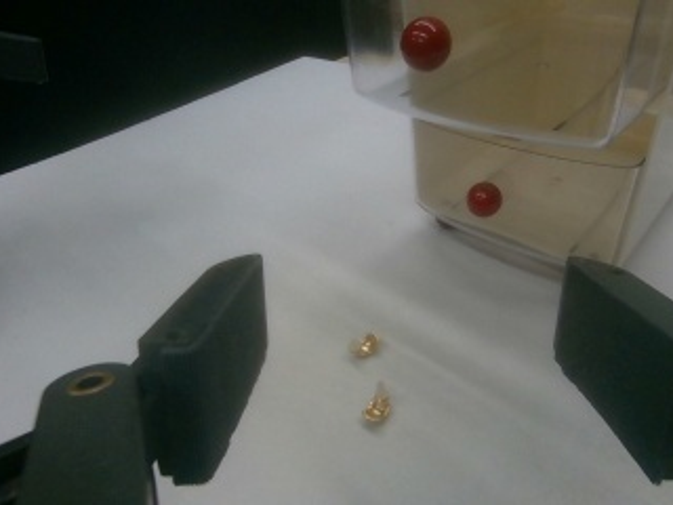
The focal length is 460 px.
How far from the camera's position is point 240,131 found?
48.7 cm

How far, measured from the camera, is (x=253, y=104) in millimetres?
546

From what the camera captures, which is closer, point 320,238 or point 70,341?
point 70,341

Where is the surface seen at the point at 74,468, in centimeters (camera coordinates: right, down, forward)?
(-2.8, 2.3, 5.1)

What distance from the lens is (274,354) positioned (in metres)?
0.24

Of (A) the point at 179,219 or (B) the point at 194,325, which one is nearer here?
(B) the point at 194,325

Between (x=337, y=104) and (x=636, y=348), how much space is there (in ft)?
1.57

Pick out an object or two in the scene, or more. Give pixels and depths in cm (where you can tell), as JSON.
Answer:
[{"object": "earrings", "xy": [377, 411], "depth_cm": 20.2}, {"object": "open drawer", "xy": [524, 64]}]

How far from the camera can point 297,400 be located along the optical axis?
0.703 feet

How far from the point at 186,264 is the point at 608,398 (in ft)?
0.92

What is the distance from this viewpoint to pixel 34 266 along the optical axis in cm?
34.1

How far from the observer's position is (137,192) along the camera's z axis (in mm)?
410

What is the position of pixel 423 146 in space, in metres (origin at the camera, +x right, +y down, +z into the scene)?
(0.050, -0.060, 0.258)

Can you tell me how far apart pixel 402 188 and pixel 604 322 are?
27.9cm

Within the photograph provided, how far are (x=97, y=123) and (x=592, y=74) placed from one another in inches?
28.75

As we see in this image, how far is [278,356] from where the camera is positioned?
0.24m

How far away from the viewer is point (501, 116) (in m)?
0.16

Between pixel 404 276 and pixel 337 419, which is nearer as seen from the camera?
pixel 337 419
